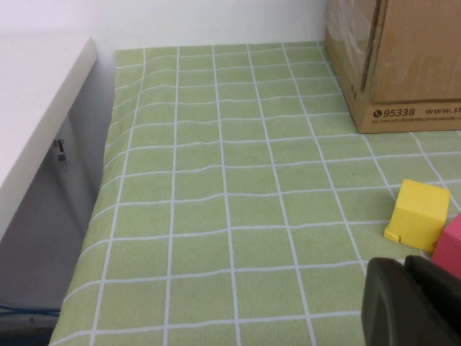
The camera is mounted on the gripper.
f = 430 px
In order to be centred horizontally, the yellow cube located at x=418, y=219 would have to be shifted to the left.
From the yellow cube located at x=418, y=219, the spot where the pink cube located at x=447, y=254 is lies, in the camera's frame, 1.7 cm to the right, 2.4 cm down and 0.9 cm back.
